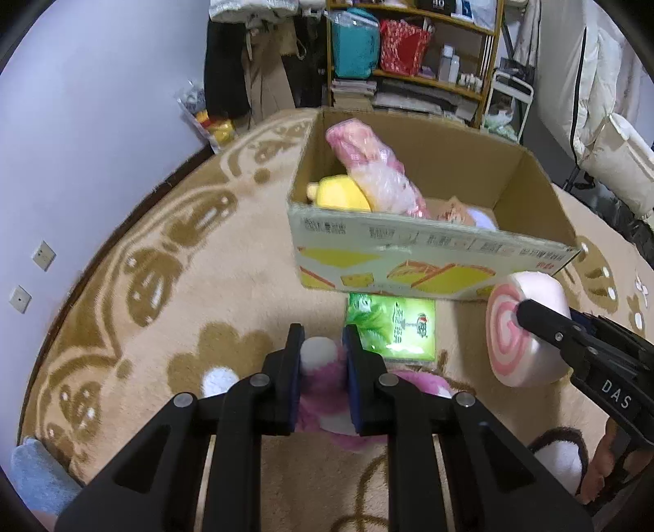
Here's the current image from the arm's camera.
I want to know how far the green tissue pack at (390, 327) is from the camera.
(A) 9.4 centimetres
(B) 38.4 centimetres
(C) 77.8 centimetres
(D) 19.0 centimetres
(D)
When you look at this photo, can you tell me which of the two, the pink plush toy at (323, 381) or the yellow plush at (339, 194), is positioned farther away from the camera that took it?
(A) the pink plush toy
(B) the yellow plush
(B)
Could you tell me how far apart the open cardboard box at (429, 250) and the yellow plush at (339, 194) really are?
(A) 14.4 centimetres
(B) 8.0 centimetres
(B)
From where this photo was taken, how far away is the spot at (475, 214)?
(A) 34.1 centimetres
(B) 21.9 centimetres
(B)
